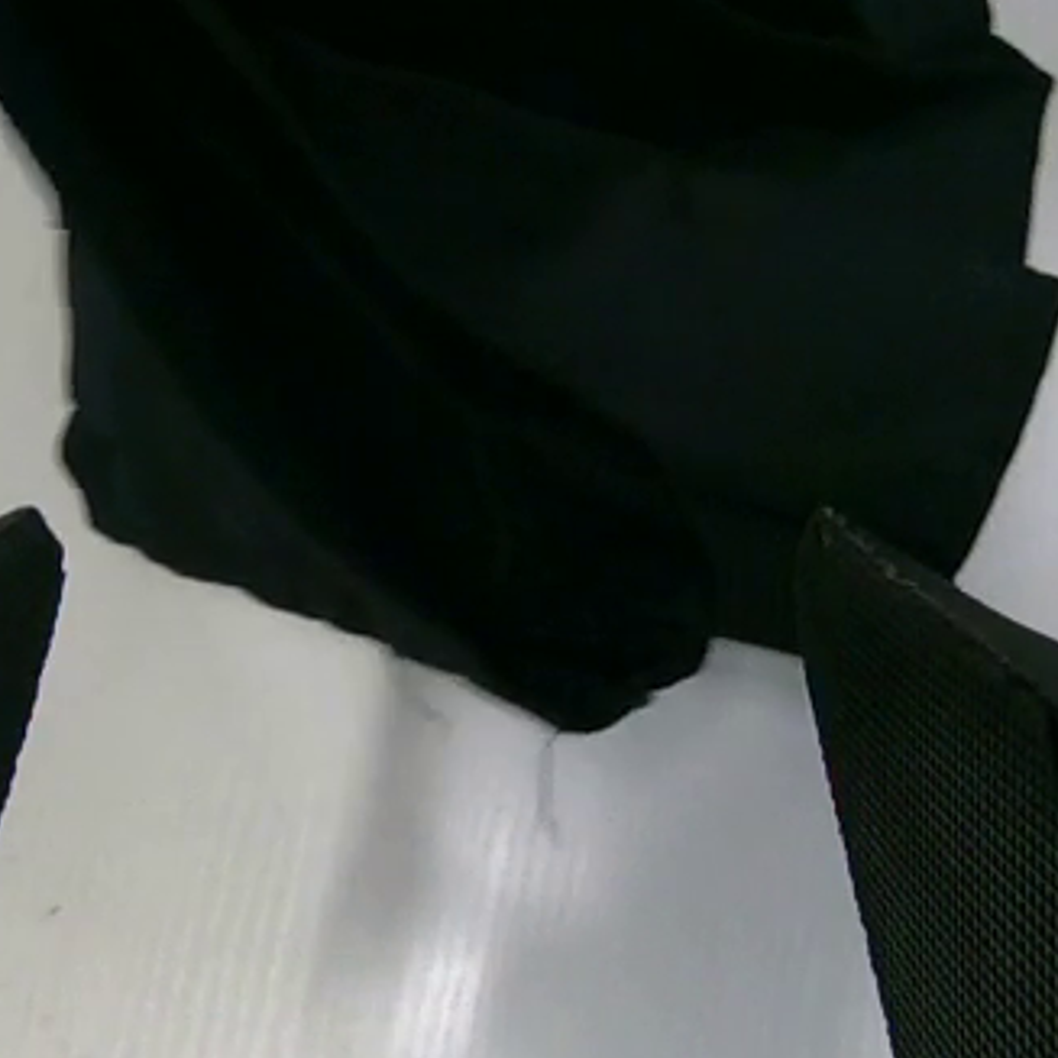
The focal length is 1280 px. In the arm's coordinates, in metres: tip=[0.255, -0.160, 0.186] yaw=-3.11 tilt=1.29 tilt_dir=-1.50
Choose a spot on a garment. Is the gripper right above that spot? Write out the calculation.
Garment: at (522, 108)
Going straight down, the gripper lands at: (543, 744)
Gap right in the picture ~ -0.002 m
Gap up in the picture ~ 0.170 m
Picture right, in the arm's axes = (cos(yaw), sin(yaw)) = (cos(-3.11), sin(-3.11)) = (-1.000, -0.032)
Picture up, in the arm's axes = (-sin(yaw), cos(yaw)) = (0.032, -1.000)
Move = gap right * picture right + gap up * picture up = -0.002 * (-1.000, -0.032) + 0.170 * (0.032, -1.000) = (0.007, -0.170) m
New position = tip + move = (0.255, -0.160) + (0.007, -0.170) = (0.262, -0.330) m
Distance to move = sqrt(0.007**2 + (-0.170)**2) = 0.170 m
Lined up (within 0.02 m)? 0.170 >= 0.02, so no
